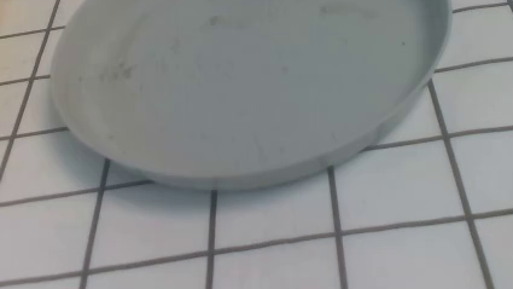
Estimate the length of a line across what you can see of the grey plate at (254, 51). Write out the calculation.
Real span ≈ 18.6 cm
Edge pixels: (53, 93), (449, 14)
Apparent span = sqrt((449 - 53)^2 + (93 - 14)^2) = 404 px
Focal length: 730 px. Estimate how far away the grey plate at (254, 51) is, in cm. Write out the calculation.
Distance = focal length * real span / apparent span = 730 * 18.6 / 404 = 33.6 cm
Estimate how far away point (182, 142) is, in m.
0.320
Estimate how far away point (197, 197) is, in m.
0.299
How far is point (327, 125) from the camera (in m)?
0.314
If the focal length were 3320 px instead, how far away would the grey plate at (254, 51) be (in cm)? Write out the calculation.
Distance = focal length * real span / apparent span = 3320 * 18.6 / 404 = 152.9 cm
